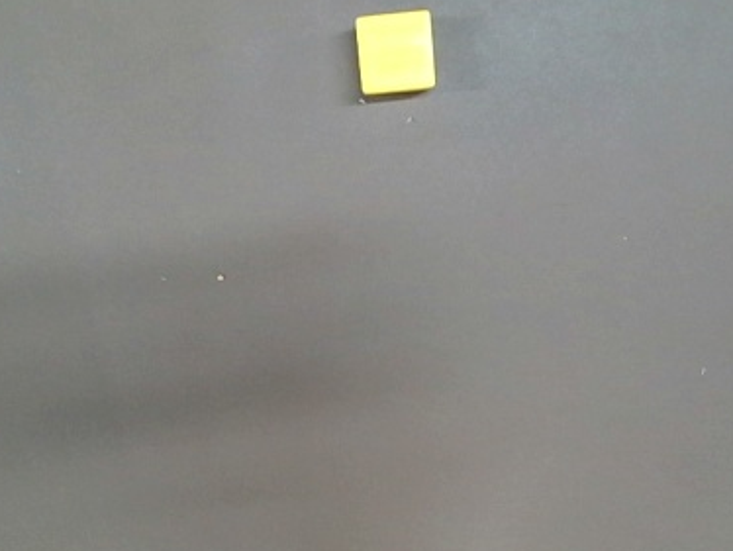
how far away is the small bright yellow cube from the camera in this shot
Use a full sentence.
The distance from the camera to the small bright yellow cube is 50.5 centimetres.
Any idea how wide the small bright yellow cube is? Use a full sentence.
The physical width of the small bright yellow cube comes out to 4.8 centimetres.
